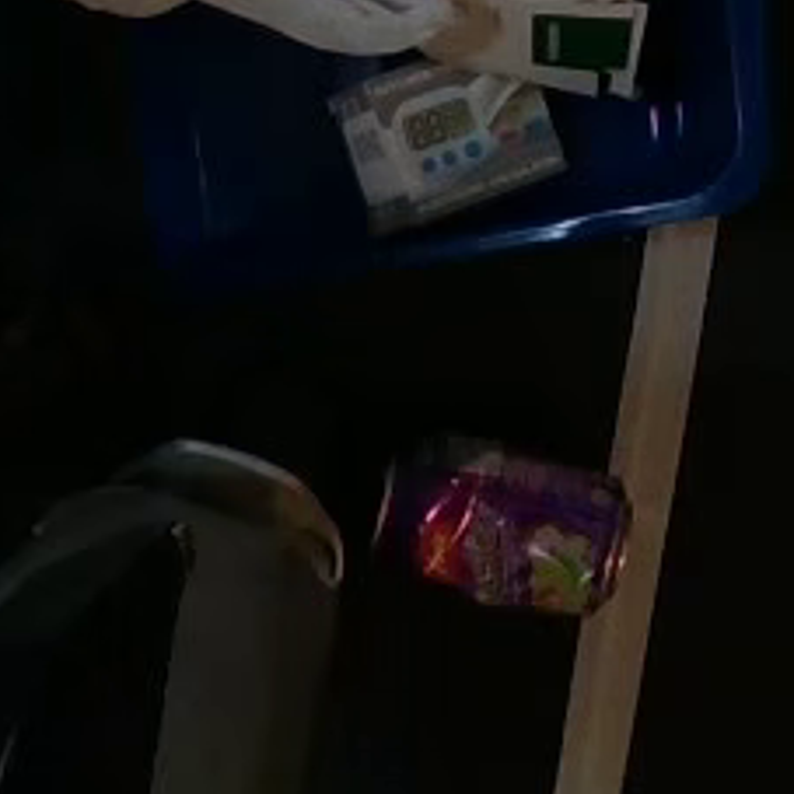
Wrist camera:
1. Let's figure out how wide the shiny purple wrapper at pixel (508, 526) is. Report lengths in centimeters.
6.4 cm.
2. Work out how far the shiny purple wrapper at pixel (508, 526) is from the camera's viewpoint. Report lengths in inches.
23.0 in.
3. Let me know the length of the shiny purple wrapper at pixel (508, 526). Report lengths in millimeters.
103 mm.
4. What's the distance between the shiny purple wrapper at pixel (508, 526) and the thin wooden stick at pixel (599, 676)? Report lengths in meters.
0.105 m.
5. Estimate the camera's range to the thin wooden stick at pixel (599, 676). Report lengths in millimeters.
638 mm.
